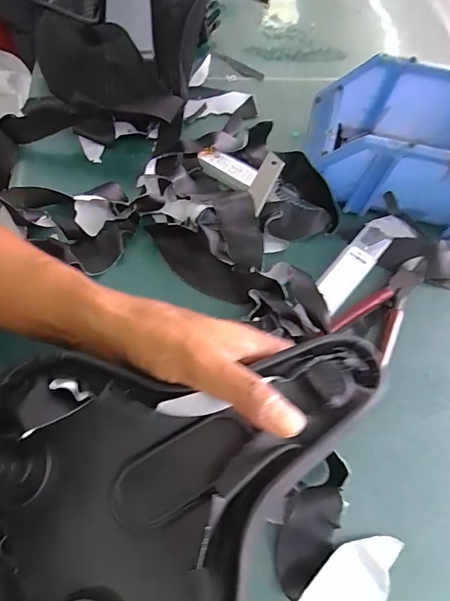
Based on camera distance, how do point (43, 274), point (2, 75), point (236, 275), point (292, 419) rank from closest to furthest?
point (292, 419), point (43, 274), point (236, 275), point (2, 75)

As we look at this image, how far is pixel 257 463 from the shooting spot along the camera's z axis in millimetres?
207

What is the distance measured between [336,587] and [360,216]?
0.294 metres

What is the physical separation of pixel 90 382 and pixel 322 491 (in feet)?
0.527

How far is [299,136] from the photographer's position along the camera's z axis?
0.454 metres

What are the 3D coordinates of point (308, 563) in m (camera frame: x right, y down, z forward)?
(0.047, 0.158, 0.256)

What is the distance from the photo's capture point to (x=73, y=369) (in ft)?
0.720

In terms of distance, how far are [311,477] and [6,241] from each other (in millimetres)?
258

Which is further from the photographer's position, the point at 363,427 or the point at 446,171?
the point at 446,171

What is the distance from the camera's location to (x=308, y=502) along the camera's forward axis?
267 mm

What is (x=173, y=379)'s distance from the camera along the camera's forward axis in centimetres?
21.6

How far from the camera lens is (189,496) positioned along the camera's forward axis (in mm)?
205

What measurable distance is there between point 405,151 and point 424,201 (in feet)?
0.203

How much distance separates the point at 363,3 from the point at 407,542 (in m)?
0.874

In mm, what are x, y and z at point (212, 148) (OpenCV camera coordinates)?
(-16, -143, 403)

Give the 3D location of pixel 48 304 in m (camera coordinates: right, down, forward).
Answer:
(-0.107, 0.003, 0.236)

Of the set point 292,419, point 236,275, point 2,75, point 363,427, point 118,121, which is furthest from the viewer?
point 2,75

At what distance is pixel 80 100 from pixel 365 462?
39.0 cm

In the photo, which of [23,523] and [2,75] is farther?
[2,75]

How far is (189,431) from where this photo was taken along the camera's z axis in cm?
21.8

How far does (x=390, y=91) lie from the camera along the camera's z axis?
0.423m

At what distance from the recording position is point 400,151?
0.346 metres

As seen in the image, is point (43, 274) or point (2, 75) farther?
point (2, 75)
